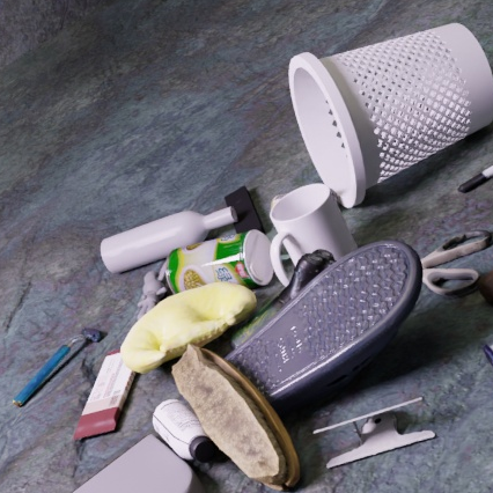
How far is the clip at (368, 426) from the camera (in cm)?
94.6
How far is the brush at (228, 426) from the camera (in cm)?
100.3
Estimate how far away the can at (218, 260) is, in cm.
129.1
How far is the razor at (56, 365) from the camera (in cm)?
134.5
